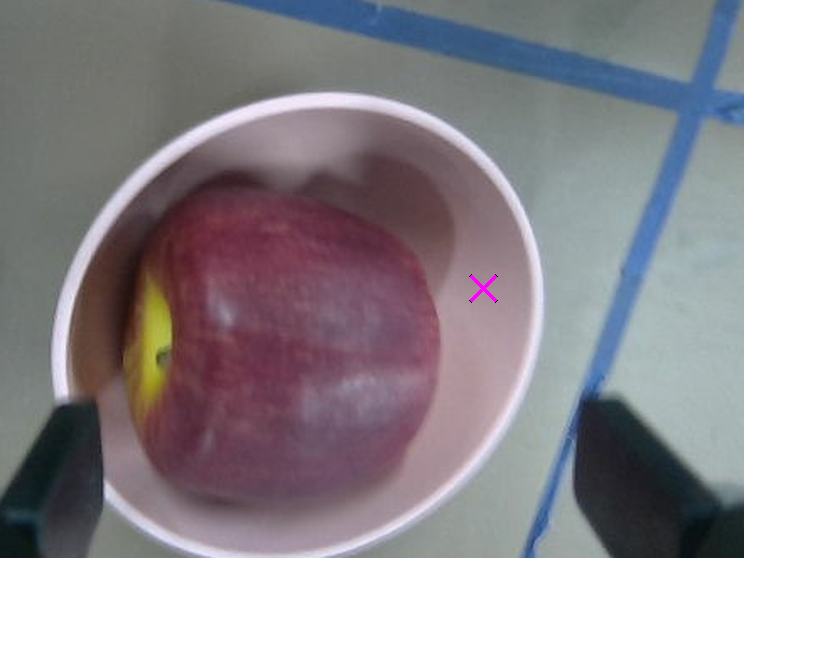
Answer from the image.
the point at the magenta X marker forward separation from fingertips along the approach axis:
6 cm.
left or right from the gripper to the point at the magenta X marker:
Right.
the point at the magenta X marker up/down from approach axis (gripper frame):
1 cm up.
